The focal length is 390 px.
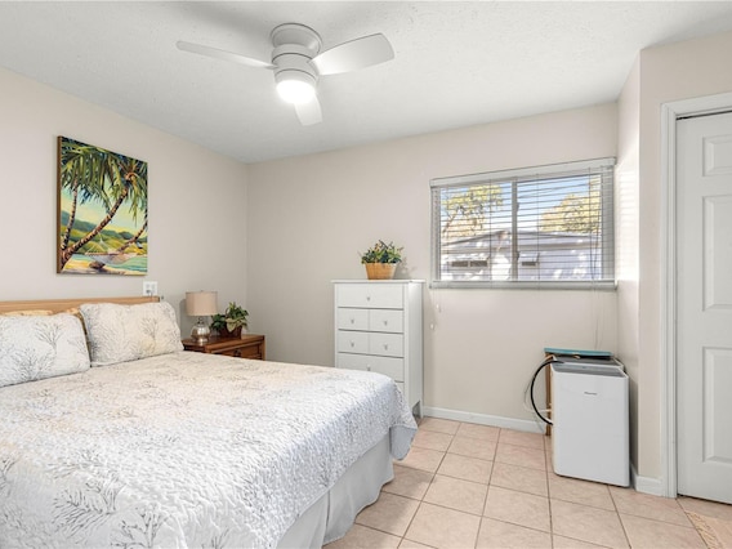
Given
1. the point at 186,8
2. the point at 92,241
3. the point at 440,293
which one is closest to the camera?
the point at 186,8

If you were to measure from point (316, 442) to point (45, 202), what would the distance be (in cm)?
248

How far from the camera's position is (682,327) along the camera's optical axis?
214 cm

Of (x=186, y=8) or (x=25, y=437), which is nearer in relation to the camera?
(x=25, y=437)

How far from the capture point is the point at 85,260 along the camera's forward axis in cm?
278

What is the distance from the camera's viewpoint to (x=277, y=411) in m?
1.56

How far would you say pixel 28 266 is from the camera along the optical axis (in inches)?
97.7

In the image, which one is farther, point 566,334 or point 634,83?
point 566,334

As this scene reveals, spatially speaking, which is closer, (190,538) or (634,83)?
(190,538)

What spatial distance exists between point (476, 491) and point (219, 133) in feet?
11.1

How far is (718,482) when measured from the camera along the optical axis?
2078mm

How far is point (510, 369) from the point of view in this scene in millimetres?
3151

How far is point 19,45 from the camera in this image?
215 cm

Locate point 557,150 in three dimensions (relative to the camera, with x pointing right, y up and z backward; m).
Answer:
(1.49, 0.97, -3.03)

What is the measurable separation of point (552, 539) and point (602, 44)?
102 inches

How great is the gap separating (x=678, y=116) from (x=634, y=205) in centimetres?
51

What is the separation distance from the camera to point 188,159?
3.64 metres

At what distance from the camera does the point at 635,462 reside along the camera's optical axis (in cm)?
228

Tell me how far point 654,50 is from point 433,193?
172cm

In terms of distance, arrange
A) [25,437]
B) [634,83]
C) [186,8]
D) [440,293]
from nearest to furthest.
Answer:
[25,437]
[186,8]
[634,83]
[440,293]

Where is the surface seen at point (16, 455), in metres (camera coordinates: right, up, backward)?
(-1.05, -0.55, -1.17)

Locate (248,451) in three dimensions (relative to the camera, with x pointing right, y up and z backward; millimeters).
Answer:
(-376, -565, -1234)

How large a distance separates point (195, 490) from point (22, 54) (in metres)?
2.68
